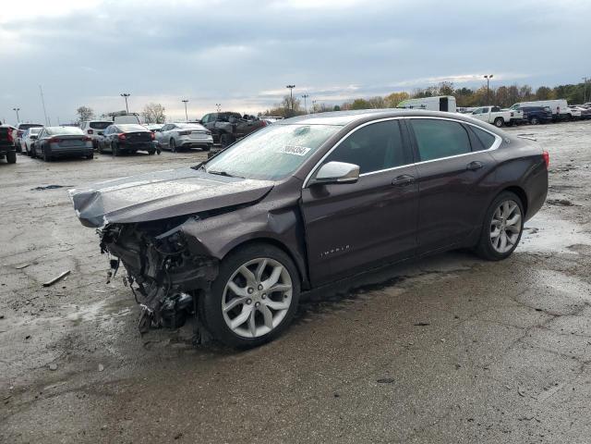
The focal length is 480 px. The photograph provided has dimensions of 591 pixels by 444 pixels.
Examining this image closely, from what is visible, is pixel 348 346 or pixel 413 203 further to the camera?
pixel 413 203

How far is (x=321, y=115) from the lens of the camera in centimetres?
497

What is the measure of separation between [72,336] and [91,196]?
1.17 metres

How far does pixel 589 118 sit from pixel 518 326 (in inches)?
2011

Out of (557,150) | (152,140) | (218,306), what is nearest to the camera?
(218,306)

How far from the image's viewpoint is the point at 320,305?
4.30 meters

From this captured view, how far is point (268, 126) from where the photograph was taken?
510cm

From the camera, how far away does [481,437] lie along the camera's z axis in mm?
2521

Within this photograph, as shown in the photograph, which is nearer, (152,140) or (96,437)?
(96,437)

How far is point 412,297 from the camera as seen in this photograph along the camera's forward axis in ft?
14.4

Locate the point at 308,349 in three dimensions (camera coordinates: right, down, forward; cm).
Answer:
(10, 93, 351)

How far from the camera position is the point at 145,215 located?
3.20m

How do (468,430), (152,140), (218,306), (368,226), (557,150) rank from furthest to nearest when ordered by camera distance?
(152,140) → (557,150) → (368,226) → (218,306) → (468,430)

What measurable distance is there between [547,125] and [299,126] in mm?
40682

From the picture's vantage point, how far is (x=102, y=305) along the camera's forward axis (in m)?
4.50

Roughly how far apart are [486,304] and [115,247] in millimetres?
3131

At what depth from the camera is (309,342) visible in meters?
3.61

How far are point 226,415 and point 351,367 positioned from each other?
910mm

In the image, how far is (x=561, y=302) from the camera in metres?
4.14

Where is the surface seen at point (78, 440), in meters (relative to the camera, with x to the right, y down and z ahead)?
(-1.19, 1.19, 2.63)

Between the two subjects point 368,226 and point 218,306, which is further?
point 368,226

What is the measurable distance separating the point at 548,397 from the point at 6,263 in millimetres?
5891

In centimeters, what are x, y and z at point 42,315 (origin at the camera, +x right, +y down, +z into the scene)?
(-228, 84, 432)
